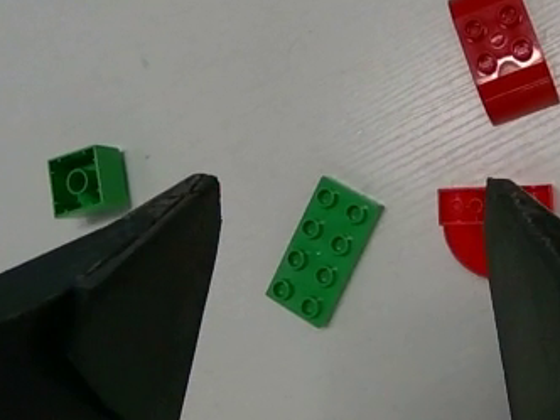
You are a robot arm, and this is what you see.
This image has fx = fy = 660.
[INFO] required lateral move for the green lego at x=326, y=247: Left.
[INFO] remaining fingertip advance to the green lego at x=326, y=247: 6.7 cm.
